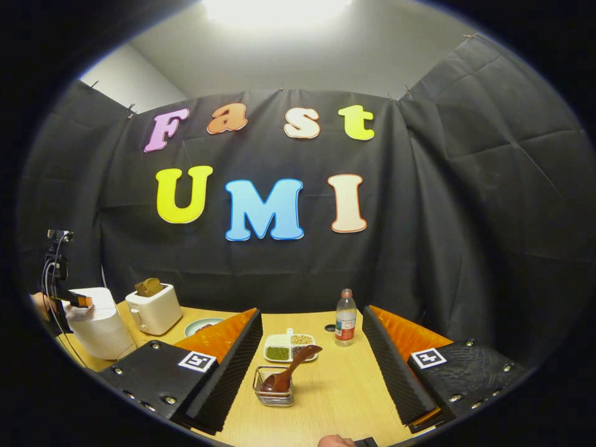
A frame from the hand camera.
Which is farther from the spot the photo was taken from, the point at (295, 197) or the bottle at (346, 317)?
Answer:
point at (295, 197)
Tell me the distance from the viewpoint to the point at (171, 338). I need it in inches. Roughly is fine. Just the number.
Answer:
19
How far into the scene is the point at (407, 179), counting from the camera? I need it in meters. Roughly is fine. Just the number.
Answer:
0.85
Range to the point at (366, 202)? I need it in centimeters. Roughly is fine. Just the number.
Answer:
89
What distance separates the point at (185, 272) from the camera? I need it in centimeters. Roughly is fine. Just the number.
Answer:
84
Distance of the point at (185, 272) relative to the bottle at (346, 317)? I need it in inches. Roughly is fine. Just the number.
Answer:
30
